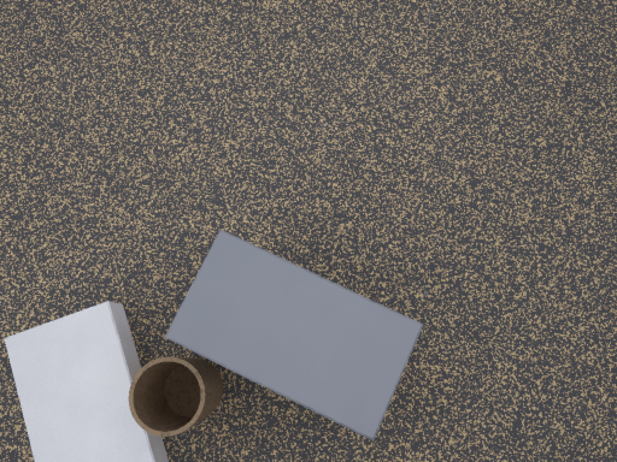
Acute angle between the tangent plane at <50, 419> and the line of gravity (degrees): 90
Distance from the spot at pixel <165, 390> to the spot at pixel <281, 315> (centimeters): 10.0
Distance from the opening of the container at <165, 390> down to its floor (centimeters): 4.8
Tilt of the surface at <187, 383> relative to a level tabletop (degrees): 0
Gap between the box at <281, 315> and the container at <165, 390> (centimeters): 0.7
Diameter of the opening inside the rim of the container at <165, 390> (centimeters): 2.8
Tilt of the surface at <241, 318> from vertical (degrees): 90
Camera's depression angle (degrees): 78
